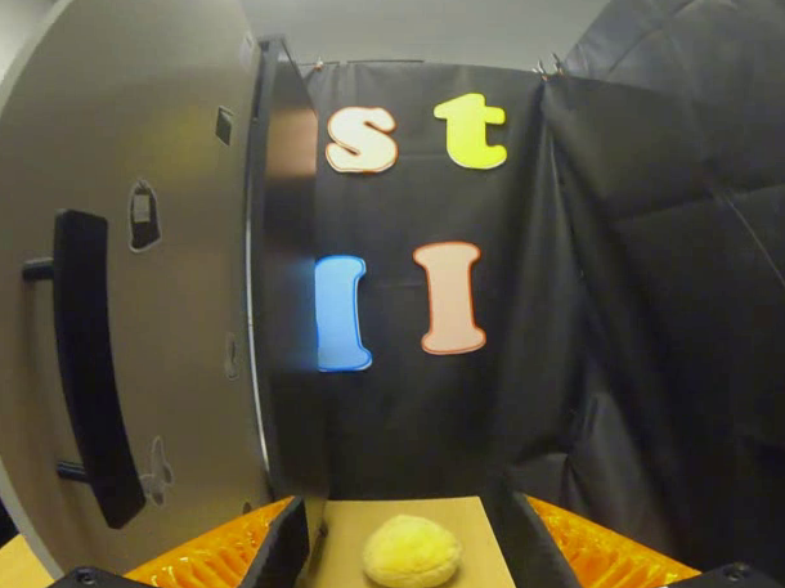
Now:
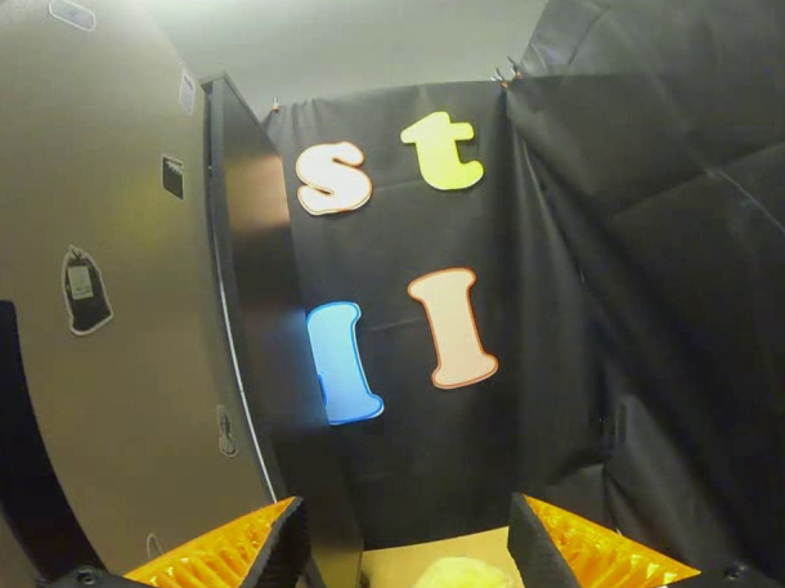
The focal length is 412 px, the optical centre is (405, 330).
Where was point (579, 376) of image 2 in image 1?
[559, 365]
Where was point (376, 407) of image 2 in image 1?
[364, 360]
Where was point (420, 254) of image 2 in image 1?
[431, 223]
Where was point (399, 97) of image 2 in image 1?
[440, 74]
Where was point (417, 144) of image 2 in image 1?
[448, 121]
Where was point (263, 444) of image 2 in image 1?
[260, 377]
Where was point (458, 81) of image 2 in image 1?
[500, 68]
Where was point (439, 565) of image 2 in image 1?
[396, 521]
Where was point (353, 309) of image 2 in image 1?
[359, 265]
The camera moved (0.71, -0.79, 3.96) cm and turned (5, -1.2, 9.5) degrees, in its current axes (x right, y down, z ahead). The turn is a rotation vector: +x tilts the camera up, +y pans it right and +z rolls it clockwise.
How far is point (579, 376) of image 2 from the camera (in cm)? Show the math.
Same point in image 1: (559, 365)
Lens distortion: too large to triangulate
Depth by eye ≈ 88.6 cm
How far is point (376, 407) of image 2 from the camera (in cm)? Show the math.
Same point in image 1: (364, 360)
Lens distortion: too large to triangulate
Depth by eye ≈ 87.5 cm
